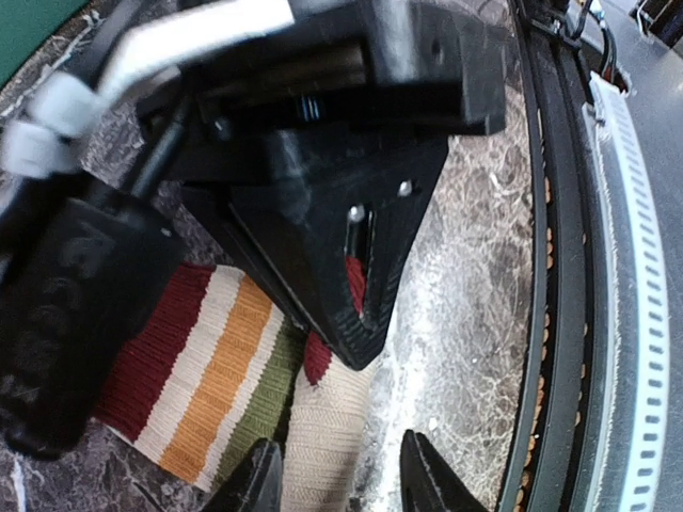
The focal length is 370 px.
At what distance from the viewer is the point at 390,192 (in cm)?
8.7

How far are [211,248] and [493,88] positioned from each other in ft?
0.419

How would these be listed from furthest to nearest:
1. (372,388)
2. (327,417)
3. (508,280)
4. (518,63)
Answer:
(518,63) > (508,280) > (372,388) > (327,417)

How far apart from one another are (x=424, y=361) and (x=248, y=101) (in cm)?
12.3

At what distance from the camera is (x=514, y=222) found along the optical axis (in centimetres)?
18.1

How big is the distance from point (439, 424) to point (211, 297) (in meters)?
0.106

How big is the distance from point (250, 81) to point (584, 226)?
217 mm

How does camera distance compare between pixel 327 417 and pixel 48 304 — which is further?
pixel 327 417

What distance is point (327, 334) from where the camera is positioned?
0.104 meters

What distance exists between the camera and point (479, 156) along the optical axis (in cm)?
19.5

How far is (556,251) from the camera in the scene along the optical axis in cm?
18.2

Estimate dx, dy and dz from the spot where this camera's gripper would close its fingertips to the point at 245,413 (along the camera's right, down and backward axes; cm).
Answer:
(-3.3, 0.4, -3.0)

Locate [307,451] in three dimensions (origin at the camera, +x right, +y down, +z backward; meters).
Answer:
(-0.008, 0.062, -0.105)

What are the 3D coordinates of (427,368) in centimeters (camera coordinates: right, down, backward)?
(4.0, 4.7, -14.7)

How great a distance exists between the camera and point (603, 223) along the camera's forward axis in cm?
19.2

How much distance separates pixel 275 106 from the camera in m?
0.075

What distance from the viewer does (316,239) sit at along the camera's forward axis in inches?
2.88

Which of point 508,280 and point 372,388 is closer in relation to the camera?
point 372,388

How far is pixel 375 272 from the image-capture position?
11.4cm

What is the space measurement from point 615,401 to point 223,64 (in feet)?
0.739

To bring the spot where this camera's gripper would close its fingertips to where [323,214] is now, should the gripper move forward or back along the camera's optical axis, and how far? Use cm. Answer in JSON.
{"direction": "back", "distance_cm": 2.0}

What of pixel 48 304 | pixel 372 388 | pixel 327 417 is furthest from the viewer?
pixel 372 388

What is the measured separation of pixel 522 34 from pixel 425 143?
29.2 centimetres

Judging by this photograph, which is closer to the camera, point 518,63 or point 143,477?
point 143,477

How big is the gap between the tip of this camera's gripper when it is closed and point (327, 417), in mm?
19

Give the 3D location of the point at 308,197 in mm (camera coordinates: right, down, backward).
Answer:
(-4, -11, -65)

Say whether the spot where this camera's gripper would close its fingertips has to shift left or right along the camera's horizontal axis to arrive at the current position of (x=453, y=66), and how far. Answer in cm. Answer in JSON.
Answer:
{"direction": "right", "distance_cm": 1.7}
